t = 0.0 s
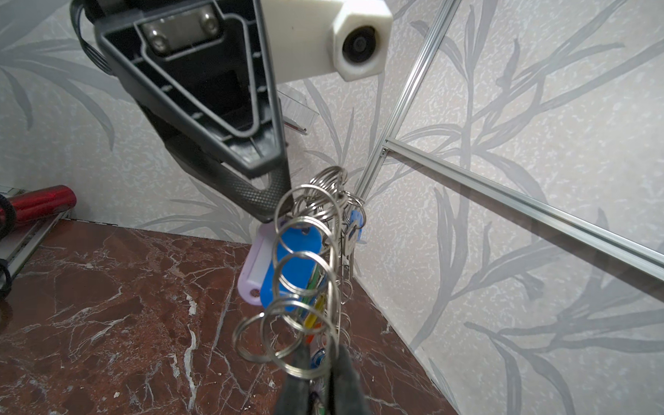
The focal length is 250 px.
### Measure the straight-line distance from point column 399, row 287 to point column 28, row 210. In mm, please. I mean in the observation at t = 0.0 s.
801

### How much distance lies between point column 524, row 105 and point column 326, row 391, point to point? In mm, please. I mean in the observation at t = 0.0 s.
681

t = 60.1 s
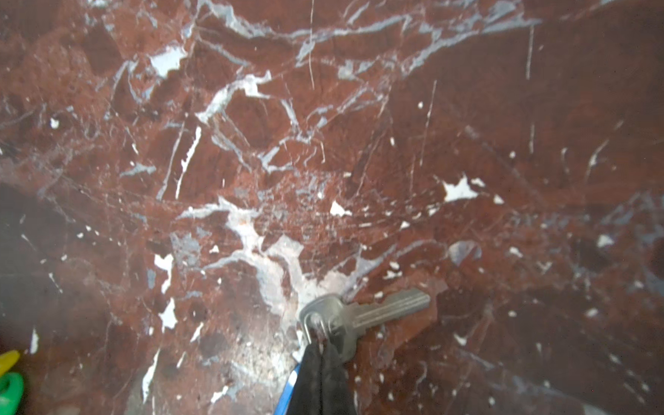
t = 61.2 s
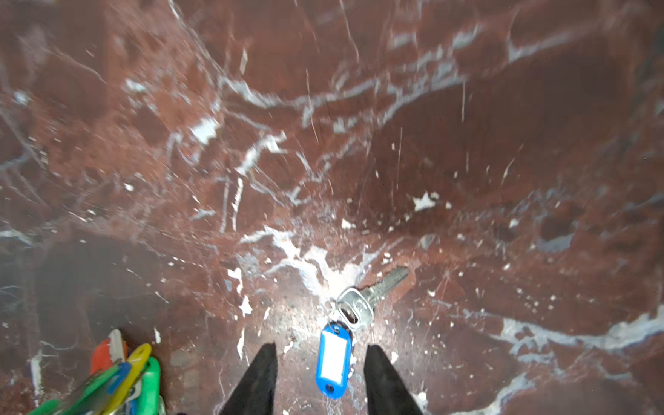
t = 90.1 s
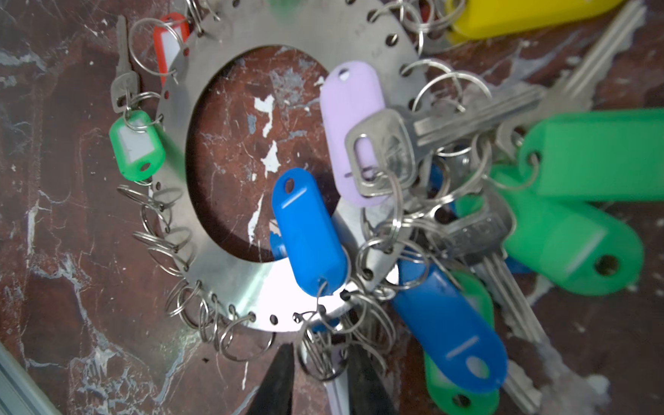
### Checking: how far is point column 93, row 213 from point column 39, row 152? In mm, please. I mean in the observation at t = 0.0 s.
147

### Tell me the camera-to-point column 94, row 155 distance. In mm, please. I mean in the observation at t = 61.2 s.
194

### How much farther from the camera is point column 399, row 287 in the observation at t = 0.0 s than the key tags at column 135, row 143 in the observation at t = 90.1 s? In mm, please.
591

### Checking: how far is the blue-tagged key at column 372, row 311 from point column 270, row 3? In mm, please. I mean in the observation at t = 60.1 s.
146

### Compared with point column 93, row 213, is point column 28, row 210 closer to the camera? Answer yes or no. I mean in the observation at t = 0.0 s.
Yes

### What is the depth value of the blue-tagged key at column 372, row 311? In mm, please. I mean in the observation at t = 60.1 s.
105

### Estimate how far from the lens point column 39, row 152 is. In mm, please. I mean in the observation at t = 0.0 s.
479

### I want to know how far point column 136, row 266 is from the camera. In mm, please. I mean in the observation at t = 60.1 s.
123

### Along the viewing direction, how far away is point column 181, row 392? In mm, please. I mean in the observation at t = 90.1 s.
137

